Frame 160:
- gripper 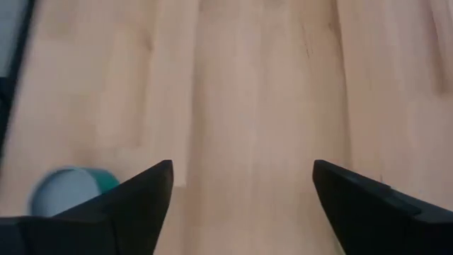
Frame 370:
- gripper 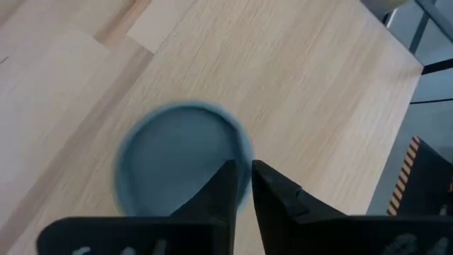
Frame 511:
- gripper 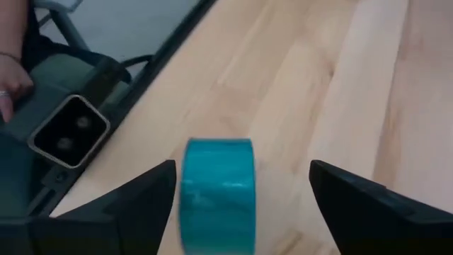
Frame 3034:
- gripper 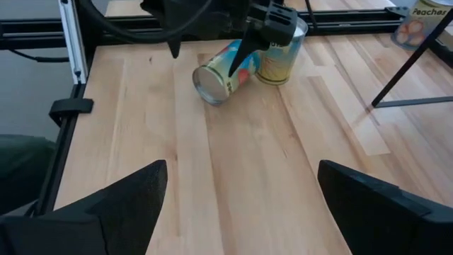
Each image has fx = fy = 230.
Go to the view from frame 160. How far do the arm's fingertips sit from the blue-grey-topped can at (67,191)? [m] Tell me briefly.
Looks like 0.162 metres.
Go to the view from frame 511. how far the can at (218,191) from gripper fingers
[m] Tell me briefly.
The gap is 0.018 metres.
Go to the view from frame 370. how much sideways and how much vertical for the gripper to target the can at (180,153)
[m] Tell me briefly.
Approximately 0.035 metres to the left and 0.000 metres up.
